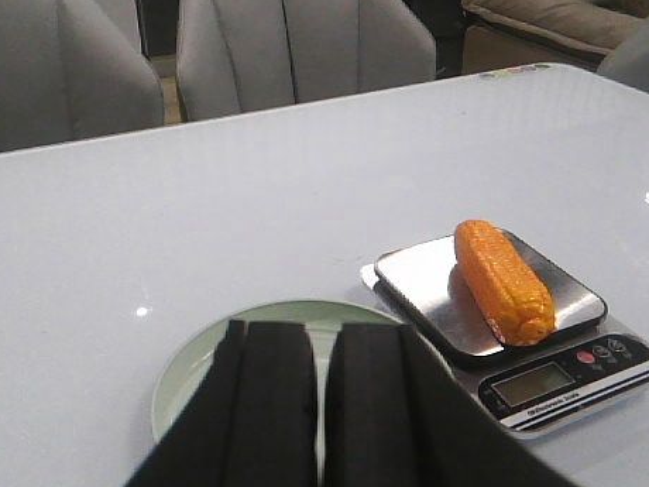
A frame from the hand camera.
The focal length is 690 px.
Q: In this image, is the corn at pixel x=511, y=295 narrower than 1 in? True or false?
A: False.
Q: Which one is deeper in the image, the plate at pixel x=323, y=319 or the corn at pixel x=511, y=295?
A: The plate.
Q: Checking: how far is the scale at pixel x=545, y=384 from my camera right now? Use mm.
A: About 463 mm.
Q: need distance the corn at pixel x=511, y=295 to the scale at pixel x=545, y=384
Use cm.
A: About 6.3 cm.
